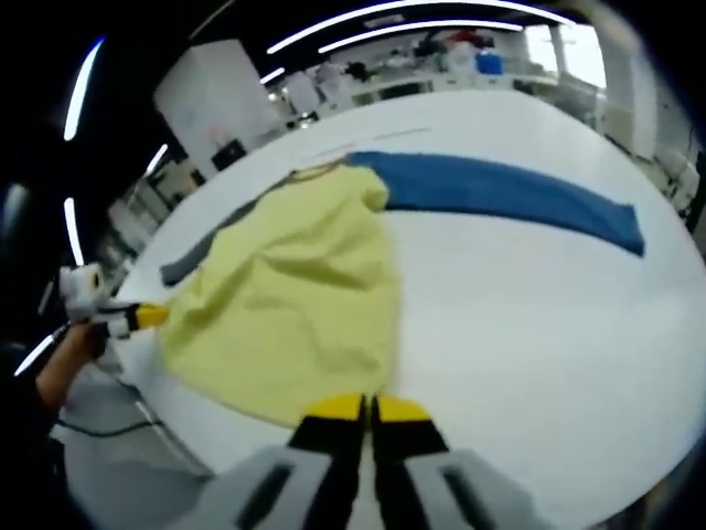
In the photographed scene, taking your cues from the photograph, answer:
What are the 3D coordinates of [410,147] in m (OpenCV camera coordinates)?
(0.079, -0.236, 0.334)

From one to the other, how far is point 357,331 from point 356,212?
0.120 meters

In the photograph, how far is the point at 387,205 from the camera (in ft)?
0.795

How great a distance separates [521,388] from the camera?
10.1 cm

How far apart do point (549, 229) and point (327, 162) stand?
0.400m

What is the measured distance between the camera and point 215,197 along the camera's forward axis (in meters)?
0.684

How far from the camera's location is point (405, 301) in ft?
0.539

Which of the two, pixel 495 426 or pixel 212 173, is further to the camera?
pixel 212 173

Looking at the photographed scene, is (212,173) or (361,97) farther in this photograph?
(212,173)

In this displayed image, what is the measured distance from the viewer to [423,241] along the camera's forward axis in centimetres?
19.4

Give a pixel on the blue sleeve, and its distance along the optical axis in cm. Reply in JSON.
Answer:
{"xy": [502, 194], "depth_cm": 19.3}

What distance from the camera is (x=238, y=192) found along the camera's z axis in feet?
1.801

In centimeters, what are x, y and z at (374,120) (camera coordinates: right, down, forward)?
(3.0, -47.9, 54.1)

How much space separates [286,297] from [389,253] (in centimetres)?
10.1

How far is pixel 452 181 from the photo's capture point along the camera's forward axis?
22.9 centimetres

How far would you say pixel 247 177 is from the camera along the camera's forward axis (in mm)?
640

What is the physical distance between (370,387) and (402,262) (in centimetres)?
10.3

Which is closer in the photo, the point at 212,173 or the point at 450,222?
the point at 450,222
